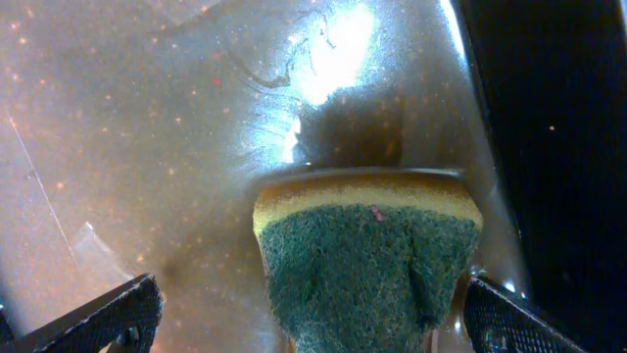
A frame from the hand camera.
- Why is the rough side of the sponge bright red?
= The rough side of the sponge is dark green, not red.
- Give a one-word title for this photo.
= Sponge
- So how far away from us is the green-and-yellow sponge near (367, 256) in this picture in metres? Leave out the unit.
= 0.070
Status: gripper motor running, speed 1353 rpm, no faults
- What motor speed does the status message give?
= 1353 rpm
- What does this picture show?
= A sponge with a dark green side and a yellow layer sits between dark gripper fingers, over a shiny, speckled greyish surface.
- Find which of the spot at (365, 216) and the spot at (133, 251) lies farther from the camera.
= spot at (133, 251)
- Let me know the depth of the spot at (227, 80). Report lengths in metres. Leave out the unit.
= 0.094
